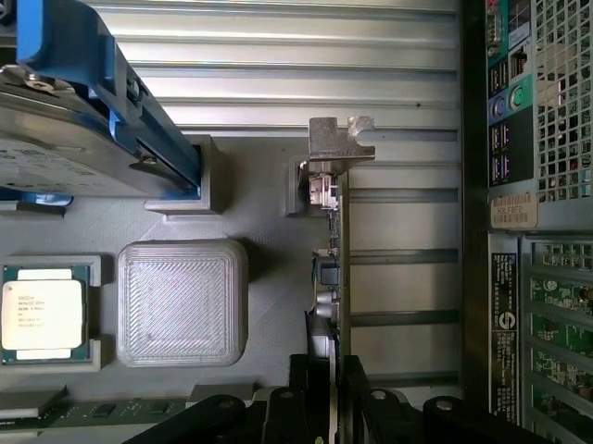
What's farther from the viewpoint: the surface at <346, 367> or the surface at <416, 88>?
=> the surface at <416, 88>
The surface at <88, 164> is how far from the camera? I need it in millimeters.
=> 127 mm
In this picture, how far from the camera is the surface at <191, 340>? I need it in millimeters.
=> 79 mm
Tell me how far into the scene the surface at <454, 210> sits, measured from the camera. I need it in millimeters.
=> 236 mm
